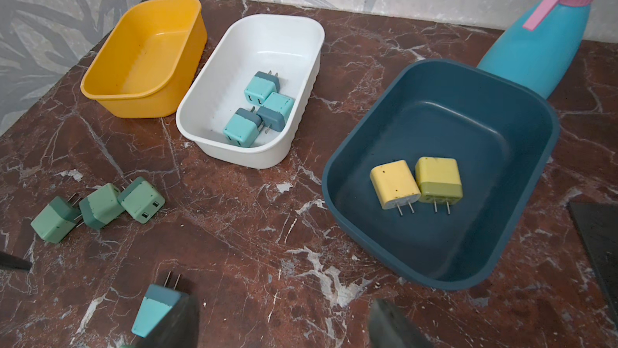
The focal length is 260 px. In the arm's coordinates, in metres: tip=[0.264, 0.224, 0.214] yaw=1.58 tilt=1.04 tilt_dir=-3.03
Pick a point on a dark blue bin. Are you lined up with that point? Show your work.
Dark blue bin: at (451, 111)
Spot straight below the gripper: (319, 330)
Error right in the image ≈ 0.197 m
Error up in the image ≈ 0.241 m
Image right, in the arm's axes = (cos(yaw), sin(yaw)) = (cos(1.58), sin(1.58)) = (-0.009, 1.000)
Image up, in the arm's axes = (-sin(yaw), cos(yaw)) = (-1.000, -0.009)
Move = error right × image right + error up × image up = 0.197 × (-0.009, 1.000) + 0.241 × (-1.000, -0.009) = (-0.243, 0.195) m
New position = tip + move = (0.264, 0.224) + (-0.243, 0.195) = (0.021, 0.419) m
Length of the move = √((-0.243)² + 0.195²) = 0.312 m
Lined up (within 0.02 m)? 0.312 ≥ 0.02, so no
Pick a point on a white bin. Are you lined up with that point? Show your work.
White bin: at (276, 43)
Spot straight below the gripper: (319, 330)
Error right in the image ≈ -0.046 m
Error up in the image ≈ 0.407 m
Image right, in the arm's axes = (cos(yaw), sin(yaw)) = (cos(1.58), sin(1.58)) = (-0.009, 1.000)
Image up, in the arm's axes = (-sin(yaw), cos(yaw)) = (-1.000, -0.009)
Move = error right × image right + error up × image up = -0.046 × (-0.009, 1.000) + 0.407 × (-1.000, -0.009) = (-0.407, -0.050) m
New position = tip + move = (0.264, 0.224) + (-0.407, -0.050) = (-0.143, 0.174) m
Length of the move = √((-0.407)² + (-0.050)²) = 0.410 m
Lined up (within 0.02 m)? 0.410 ≥ 0.02, so no
